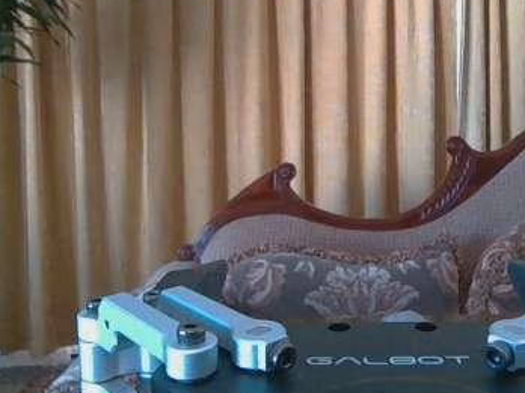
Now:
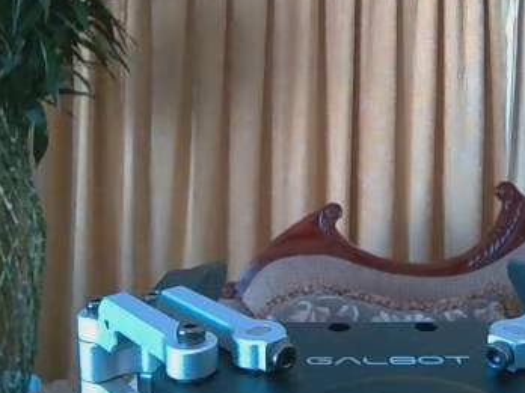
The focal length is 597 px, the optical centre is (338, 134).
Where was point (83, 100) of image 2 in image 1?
[27, 67]
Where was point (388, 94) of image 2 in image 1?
[340, 53]
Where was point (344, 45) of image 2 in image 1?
[294, 5]
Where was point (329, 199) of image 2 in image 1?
[283, 159]
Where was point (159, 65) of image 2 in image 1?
[105, 30]
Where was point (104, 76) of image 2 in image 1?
[48, 42]
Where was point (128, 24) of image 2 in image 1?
out of view
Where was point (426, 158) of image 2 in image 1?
[379, 116]
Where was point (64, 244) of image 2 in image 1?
[16, 215]
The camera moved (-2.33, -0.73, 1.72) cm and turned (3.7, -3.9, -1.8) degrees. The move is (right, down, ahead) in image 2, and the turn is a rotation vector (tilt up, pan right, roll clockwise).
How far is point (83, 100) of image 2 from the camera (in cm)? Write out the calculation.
Same point in image 1: (27, 67)
Lens distortion: small
With the camera's turn undone = (27, 67) rotated by (-3.7, 3.9, 1.8) degrees = (80, 99)
Shift in x = 80 - 83 = -3 px, too small to triangulate
Depth by eye ≈ 243.3 cm
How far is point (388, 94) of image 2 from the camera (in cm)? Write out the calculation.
Same point in image 1: (340, 53)
Lens distortion: small
With the camera's turn undone = (340, 53) rotated by (-3.7, 3.9, 1.8) degrees = (383, 93)
Shift in x = 383 - 388 = -5 px, too small to triangulate
Depth by eye ≈ 244.0 cm
